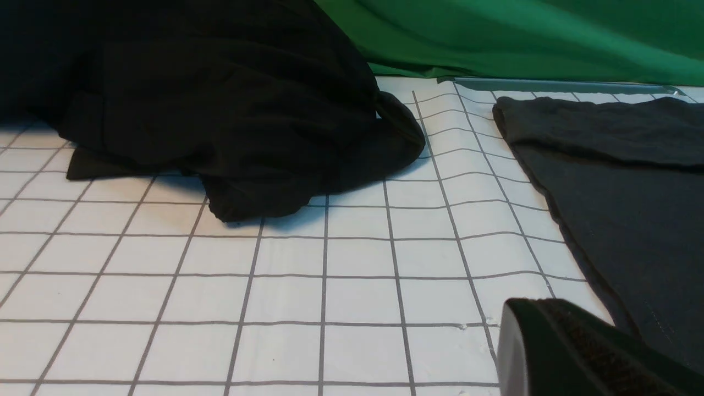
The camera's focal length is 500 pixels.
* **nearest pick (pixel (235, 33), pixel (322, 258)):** pixel (322, 258)
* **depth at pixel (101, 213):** 35.8 cm
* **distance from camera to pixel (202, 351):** 26.6 cm
